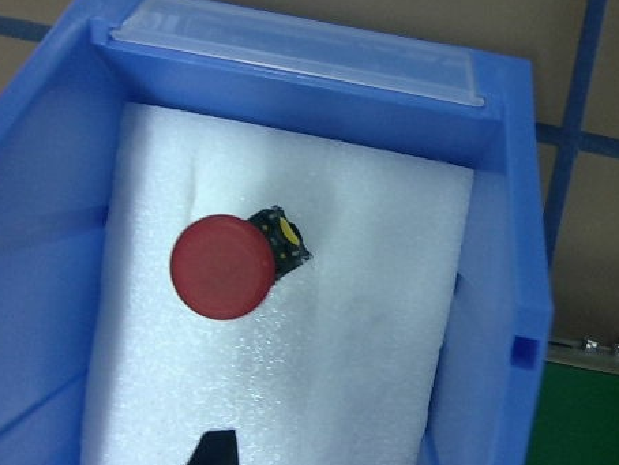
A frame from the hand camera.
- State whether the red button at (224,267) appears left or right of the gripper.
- Left, judging by the image.
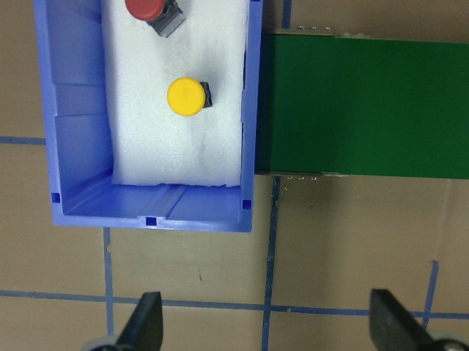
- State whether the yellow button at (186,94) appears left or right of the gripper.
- Left, judging by the image.
